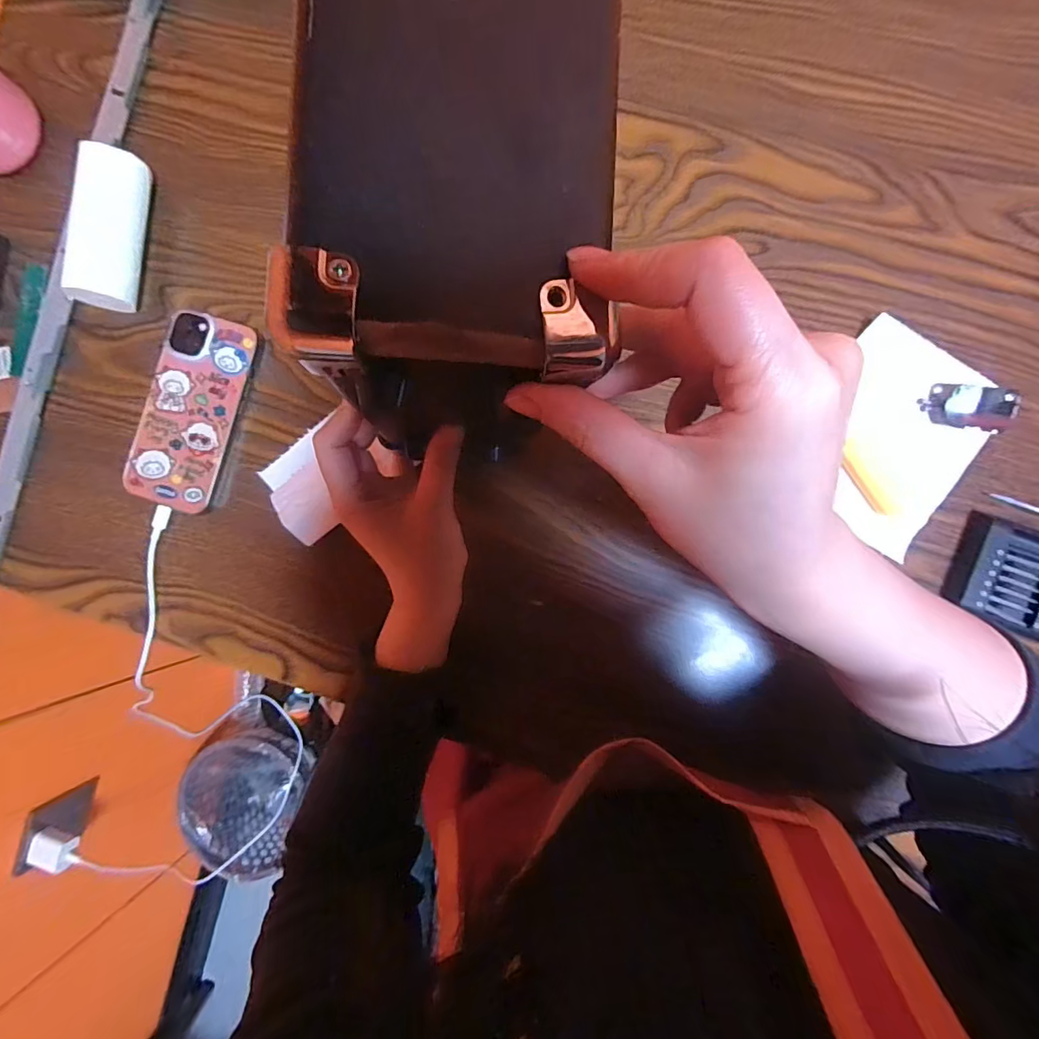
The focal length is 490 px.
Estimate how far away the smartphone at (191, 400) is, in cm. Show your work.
Edges: (218, 317), (157, 505)
Physical size across the view: about 14.8 cm
Size in the image = sqrt((218 - 157)^2 + (505 - 317)^2) = 198 px
Distance = focal length * physical size / size in the image = 490 * 14.8 / 198 = 36.6 cm
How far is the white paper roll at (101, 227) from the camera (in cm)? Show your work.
Edges: (115, 147), (96, 307)
Physical size across the view: about 11.8 cm
Size in the image = sqrt((115 - 96)^2 + (307 - 147)^2) = 161 px
Distance = focal length * physical size / size in the image = 490 * 11.8 / 161 = 35.9 cm
